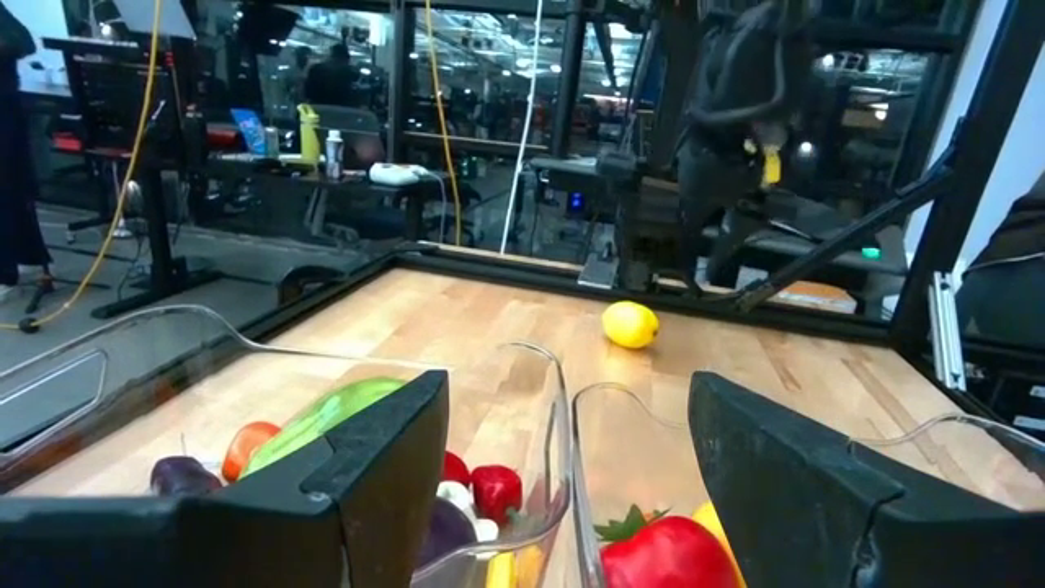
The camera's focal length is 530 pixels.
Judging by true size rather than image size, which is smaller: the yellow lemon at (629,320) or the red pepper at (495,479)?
The red pepper.
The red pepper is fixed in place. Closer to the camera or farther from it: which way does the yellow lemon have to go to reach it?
Closer.
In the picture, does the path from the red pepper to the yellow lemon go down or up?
Up.
